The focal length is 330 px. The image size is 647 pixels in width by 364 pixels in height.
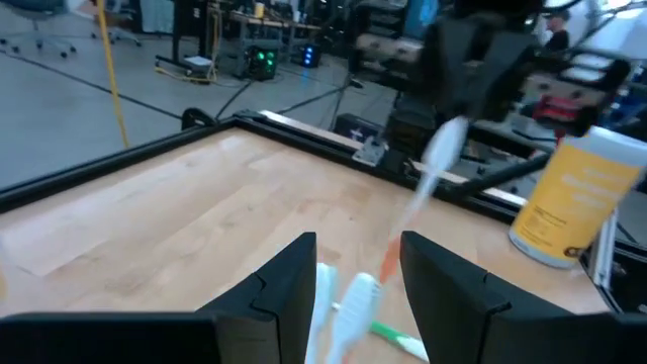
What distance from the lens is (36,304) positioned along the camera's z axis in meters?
0.276

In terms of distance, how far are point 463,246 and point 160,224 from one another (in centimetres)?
43.8

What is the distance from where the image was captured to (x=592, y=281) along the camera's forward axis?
50.9 cm

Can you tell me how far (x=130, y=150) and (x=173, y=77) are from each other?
13.403 ft

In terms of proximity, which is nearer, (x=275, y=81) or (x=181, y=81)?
(x=181, y=81)

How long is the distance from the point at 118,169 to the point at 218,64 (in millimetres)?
4655

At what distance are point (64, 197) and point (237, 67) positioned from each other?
185.86 inches

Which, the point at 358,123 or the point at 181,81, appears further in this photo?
the point at 181,81

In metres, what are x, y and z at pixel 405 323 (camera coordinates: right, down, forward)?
(0.085, 0.147, 0.349)

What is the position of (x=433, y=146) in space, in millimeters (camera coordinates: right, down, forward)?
(60, -22, 183)

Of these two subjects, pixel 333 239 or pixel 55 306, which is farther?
pixel 333 239

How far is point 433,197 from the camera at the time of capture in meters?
0.653

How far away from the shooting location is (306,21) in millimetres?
5376

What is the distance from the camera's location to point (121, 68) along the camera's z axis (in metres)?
3.895

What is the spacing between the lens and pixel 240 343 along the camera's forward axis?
4.1 centimetres

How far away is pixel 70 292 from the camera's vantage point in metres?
0.292

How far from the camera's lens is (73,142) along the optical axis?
2.187 m

